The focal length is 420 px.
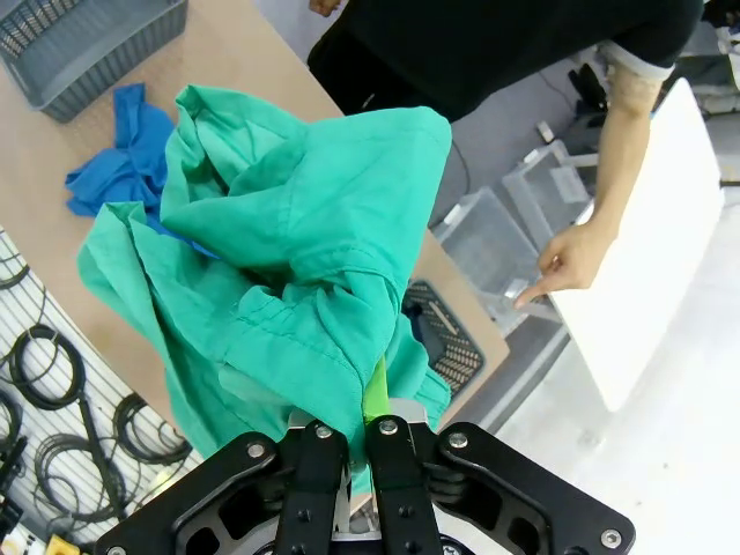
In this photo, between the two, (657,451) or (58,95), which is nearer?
(58,95)

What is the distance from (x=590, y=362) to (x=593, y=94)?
72.62 inches

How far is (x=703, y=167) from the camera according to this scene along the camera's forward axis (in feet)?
4.008

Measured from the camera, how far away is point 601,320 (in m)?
1.036

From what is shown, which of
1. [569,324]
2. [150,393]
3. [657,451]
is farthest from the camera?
[657,451]

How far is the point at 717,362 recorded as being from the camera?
1.359 metres

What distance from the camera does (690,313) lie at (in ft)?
5.386

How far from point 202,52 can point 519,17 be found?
1.695 ft

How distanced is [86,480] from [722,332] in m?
2.358

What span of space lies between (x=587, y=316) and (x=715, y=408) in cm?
93.4

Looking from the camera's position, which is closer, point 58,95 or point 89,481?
point 58,95

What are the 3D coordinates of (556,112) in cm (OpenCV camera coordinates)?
(104.1, -97.8, 205.3)

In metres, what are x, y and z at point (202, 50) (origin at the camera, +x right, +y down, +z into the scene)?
(-0.289, -0.412, 0.610)

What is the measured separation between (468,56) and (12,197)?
31.72 inches

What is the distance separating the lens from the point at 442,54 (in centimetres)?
63.2

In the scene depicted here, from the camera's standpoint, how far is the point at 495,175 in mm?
1929

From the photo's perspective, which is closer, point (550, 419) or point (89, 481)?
point (89, 481)

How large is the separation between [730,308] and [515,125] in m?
1.423

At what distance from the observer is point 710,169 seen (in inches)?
49.18

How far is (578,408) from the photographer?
177.5 centimetres

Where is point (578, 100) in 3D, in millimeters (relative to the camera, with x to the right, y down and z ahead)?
(1236, -1114, 2112)

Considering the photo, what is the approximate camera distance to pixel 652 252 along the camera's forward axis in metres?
1.110

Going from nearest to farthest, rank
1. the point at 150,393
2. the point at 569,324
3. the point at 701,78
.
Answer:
the point at 150,393 < the point at 569,324 < the point at 701,78
